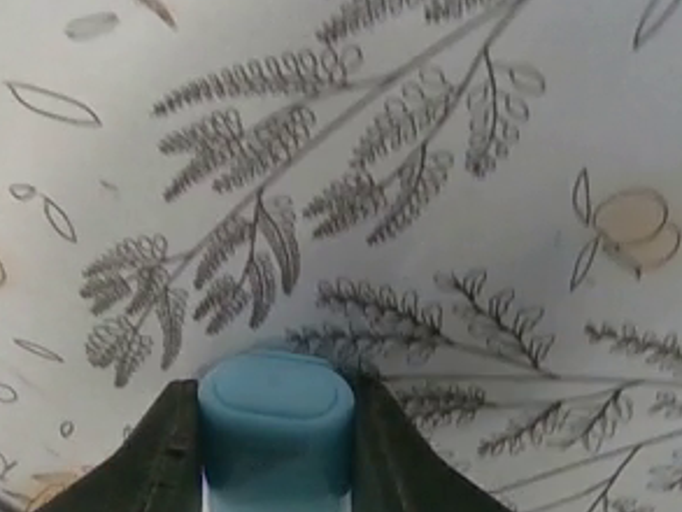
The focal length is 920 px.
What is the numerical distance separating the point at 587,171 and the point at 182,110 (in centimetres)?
5.4

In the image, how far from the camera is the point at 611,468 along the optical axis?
6.11 inches

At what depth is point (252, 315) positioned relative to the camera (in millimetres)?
143

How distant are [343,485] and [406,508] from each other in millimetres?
49

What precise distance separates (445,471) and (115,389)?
0.072 m

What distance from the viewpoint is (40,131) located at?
0.417ft

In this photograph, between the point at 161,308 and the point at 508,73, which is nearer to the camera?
the point at 508,73

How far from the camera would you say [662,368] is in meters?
0.141

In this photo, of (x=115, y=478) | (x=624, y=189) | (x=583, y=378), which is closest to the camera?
(x=115, y=478)

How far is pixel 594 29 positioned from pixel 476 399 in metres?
0.063

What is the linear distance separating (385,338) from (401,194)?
2.7cm

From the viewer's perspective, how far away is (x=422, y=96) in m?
0.119

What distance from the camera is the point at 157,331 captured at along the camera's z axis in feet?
0.482

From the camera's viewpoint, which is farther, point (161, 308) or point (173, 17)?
point (161, 308)

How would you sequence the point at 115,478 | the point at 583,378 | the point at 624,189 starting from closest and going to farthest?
the point at 115,478
the point at 624,189
the point at 583,378

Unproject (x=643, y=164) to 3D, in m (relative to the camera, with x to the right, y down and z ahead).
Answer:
(0.039, -0.012, 0.121)

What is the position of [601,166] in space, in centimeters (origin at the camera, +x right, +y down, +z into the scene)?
(3.4, -1.2, 12.2)

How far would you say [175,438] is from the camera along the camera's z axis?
0.115 meters

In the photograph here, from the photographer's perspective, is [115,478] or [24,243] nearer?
[115,478]

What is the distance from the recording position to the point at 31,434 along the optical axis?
0.165 metres

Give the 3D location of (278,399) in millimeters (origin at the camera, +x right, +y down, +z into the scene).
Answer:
(-9, 21, 134)

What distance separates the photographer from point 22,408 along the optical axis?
16.2 cm
